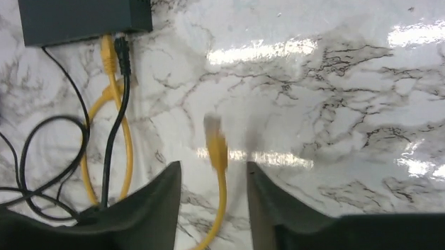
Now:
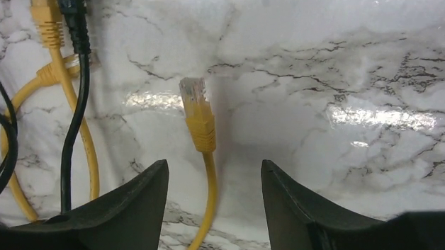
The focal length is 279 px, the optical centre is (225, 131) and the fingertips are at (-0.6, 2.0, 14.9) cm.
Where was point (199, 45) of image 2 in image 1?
[193, 63]
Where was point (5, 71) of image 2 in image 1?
[87, 95]
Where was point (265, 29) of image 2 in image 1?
[231, 46]
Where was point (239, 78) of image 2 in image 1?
[219, 82]
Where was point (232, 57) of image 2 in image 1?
[213, 68]
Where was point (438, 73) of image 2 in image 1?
[351, 60]
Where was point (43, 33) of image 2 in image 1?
[105, 65]
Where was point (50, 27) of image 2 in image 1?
[109, 61]
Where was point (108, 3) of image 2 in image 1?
[143, 44]
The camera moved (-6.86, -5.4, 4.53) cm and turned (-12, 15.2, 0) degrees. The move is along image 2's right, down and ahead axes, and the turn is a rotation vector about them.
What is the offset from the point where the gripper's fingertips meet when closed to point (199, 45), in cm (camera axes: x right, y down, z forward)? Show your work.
Match in image 1: (193, 63)
Lens distortion: small
Corrected for the turn = (193, 63) rotated by (12, -15.2, 0) degrees = (107, -11)
Shift in x = 107 - 199 = -92 px
Pixels from centre = 107 - 225 = -118 px
Depth = (focal length · move right - pixels from centre · move ahead) / shift = (279 · (-6.86) - (-118) · 4.53) / (-92) = (-1913.94 - (-534.54)) / (-92) = -1379.4 / (-92) = 15.0 cm
Right of the camera = (x - centre x) · depth / focal length = (199 - 225) · 15.0 / 279 = -1.4 cm
Down from the camera = (y - centre y) · depth / focal length = (45 - 131) · 15.0 / 279 = -4.6 cm
From the fingertips = (right, down, depth) - fingertips = (-1.4, -4.6, 15.0) - (-0.6, 2.0, 14.9) = (-0.8, -6.6, 0.1) cm
Would the fingertips close on that exact spot? no
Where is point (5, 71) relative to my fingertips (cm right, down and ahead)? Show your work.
Match in image 1: (87, 95)
Lens distortion: small
Corrected for the turn = (87, 95) rotated by (12, -15.2, 0) degrees = (-35, 18)
Shift in y = 18 - 71 = -53 px
Pixels from centre = 18 - 131 = -113 px
Depth = (focal length · move down - pixels from centre · move ahead) / shift = (279 · (-5.4) - (-113) · 4.53) / (-53) = (-1506.6 - (-511.89)) / (-53) = -994.71 / (-53) = 18.8 cm
Right of the camera ≈ -15.0 cm
Down from the camera ≈ -4.1 cm
From the fingertips = (right, down, depth) - fingertips = (-15.0, -4.1, 18.8) - (-0.6, 2.0, 14.9) = (-14.4, -6.1, 3.9) cm
Would the fingertips close on that exact spot? no
